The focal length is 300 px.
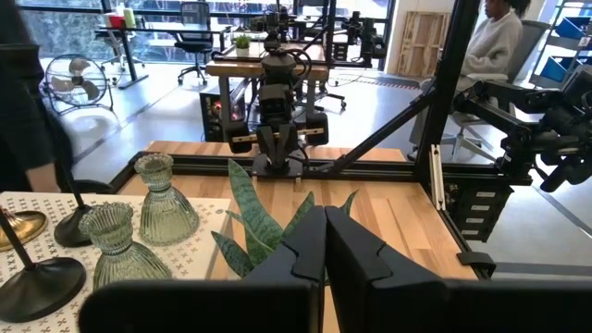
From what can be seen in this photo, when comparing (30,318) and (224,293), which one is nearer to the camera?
(224,293)

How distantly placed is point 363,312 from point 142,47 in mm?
4767

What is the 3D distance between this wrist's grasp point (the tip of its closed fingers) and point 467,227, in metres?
0.83

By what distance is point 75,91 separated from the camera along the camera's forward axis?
323.2 cm

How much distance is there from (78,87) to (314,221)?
4.06 m

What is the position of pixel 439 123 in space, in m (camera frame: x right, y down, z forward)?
(0.306, -0.098, 0.645)

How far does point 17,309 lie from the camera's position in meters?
0.30

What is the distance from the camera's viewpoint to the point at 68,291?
0.32 m

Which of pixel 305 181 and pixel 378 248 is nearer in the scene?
pixel 378 248

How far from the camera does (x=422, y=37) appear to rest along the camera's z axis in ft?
12.83

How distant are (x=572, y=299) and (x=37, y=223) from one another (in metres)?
0.54

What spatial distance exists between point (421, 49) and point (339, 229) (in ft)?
14.80

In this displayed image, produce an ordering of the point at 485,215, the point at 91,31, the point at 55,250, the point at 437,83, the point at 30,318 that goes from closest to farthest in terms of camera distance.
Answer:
the point at 30,318
the point at 55,250
the point at 437,83
the point at 485,215
the point at 91,31

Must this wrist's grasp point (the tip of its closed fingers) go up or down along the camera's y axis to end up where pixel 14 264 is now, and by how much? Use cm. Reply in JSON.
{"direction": "down", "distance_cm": 9.3}

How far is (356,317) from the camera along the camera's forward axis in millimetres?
68

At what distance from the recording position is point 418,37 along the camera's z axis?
12.842 ft

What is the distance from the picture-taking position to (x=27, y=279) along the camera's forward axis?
324mm

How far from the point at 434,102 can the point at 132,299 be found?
68.6 cm

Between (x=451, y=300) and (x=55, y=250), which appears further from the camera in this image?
(x=55, y=250)

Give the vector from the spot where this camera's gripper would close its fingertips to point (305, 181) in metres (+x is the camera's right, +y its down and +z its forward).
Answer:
(0.006, 0.008, 0.530)

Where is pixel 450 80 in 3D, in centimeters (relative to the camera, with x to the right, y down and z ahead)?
(31.0, -17.9, 60.4)

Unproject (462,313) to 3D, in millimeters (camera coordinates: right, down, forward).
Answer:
(20, 17, 36)

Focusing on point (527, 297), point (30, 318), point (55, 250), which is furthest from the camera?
point (55, 250)

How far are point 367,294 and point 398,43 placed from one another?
4463 millimetres

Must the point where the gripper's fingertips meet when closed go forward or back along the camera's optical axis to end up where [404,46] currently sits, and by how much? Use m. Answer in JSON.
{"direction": "forward", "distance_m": 3.864}

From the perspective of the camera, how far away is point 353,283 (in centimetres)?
6.9

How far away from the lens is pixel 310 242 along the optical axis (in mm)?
76
